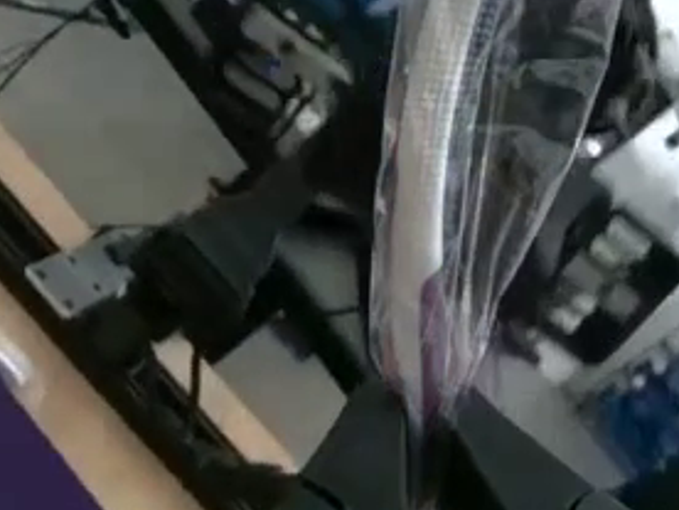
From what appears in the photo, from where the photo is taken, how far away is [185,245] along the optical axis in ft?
1.936

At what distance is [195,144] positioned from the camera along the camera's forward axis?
374.4 centimetres

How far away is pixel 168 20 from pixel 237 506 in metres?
0.704

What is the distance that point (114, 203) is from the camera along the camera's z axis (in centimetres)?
282.5

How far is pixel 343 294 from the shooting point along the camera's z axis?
1.051 metres

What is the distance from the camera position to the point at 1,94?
8.818 feet

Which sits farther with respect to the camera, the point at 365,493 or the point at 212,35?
the point at 212,35

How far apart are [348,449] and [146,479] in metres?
0.536

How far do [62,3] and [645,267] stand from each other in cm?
406.9

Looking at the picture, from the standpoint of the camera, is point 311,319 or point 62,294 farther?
point 311,319

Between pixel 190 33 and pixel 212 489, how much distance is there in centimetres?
66.6

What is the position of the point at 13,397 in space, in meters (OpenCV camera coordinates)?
(-0.214, 0.094, 0.522)

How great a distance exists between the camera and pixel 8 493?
46.5 cm

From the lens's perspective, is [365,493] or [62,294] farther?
[62,294]

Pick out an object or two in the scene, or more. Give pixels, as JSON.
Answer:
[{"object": "toothbrush", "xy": [468, 94]}]

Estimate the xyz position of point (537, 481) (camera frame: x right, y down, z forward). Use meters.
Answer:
(0.019, 0.022, 0.075)

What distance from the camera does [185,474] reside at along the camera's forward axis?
0.611 meters

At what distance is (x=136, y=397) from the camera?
607mm
